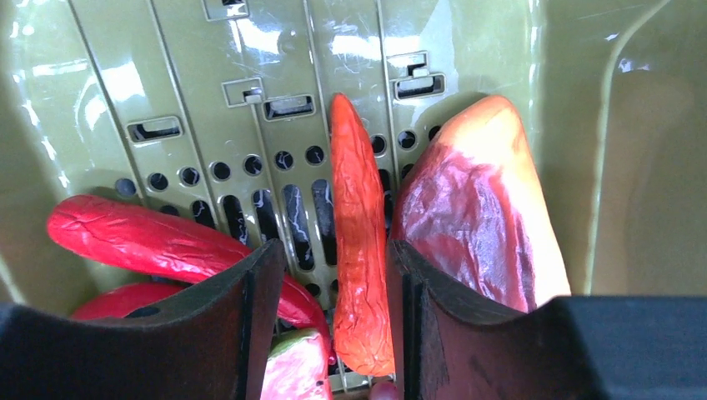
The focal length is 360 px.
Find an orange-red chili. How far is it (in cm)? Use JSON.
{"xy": [357, 225], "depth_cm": 16.9}
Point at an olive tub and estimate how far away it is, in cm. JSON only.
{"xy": [208, 75], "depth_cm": 16.2}
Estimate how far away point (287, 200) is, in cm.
19.0
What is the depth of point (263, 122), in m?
0.17
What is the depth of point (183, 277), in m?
0.16
